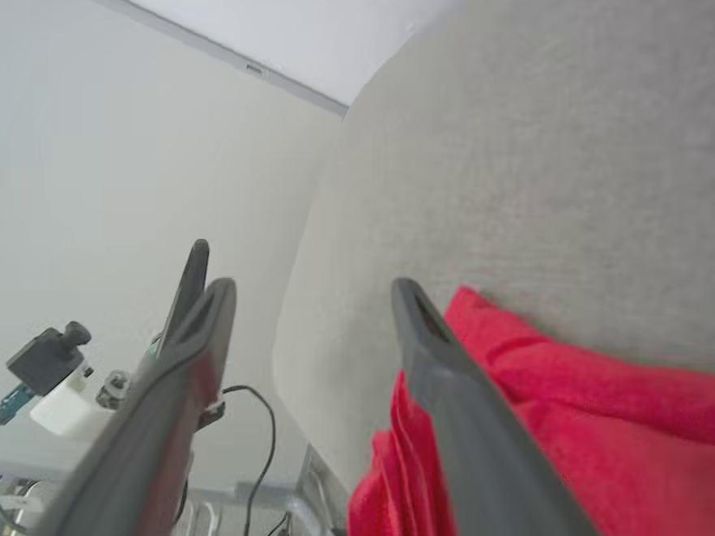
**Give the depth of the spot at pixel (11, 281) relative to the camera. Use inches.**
27.2 in

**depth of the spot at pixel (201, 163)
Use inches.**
33.5 in

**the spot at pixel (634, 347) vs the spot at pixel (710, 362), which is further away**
the spot at pixel (634, 347)

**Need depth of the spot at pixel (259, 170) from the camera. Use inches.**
34.8 in

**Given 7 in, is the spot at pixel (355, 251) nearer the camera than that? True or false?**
false

